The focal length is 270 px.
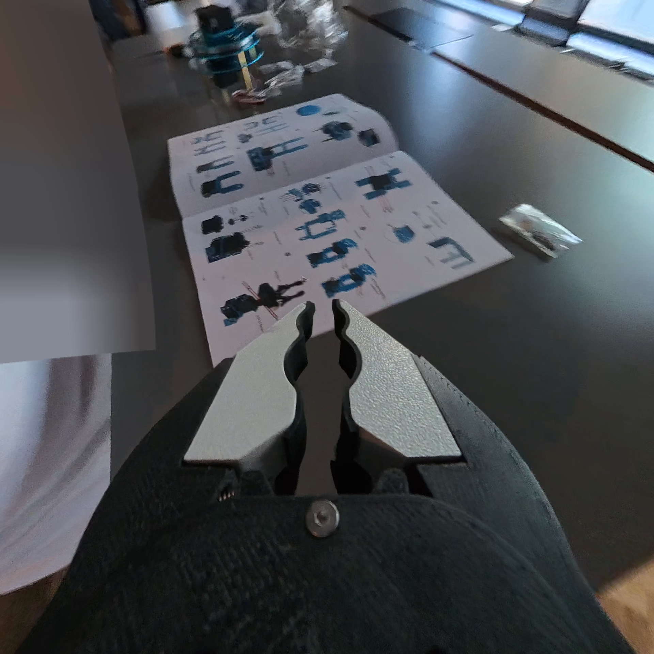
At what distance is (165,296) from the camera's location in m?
0.265

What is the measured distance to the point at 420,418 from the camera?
7.3 cm

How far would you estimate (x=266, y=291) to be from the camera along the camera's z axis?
25.9 centimetres

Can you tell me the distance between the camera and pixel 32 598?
0.574 m

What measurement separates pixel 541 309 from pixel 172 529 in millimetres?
277

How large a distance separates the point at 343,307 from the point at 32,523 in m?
0.335

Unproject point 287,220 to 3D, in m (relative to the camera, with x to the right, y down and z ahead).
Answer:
(-0.044, -0.118, 0.305)

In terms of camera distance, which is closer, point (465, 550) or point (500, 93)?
point (465, 550)

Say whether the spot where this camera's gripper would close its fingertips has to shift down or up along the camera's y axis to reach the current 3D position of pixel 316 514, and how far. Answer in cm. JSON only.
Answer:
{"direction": "down", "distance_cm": 4.9}

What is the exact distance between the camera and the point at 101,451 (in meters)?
0.204

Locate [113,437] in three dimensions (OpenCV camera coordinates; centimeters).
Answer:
(-15.7, 8.2, 20.2)

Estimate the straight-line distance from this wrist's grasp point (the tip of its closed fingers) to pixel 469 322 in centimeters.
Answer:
14.1

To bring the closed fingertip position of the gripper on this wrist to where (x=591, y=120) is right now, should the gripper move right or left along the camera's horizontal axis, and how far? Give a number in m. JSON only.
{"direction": "right", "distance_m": 0.348}

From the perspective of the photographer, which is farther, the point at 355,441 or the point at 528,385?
the point at 528,385

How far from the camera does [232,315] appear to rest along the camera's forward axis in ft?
0.814

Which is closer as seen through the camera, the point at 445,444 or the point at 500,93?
the point at 445,444

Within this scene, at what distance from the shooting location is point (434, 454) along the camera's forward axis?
6.5 centimetres

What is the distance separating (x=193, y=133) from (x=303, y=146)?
0.205 m

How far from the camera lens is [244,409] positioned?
7.6 centimetres

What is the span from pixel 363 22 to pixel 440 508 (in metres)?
0.933

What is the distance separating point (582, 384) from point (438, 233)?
0.174 meters

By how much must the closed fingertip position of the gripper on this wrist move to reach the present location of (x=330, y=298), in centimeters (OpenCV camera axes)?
(0.5, -1.3, 9.6)

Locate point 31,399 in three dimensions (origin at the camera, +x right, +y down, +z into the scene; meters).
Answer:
(-0.258, 0.063, 0.240)

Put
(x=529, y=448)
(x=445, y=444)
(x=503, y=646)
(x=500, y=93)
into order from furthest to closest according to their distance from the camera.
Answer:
(x=500, y=93)
(x=529, y=448)
(x=445, y=444)
(x=503, y=646)

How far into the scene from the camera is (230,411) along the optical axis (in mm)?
75

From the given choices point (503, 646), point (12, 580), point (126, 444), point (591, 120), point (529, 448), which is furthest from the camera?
point (591, 120)
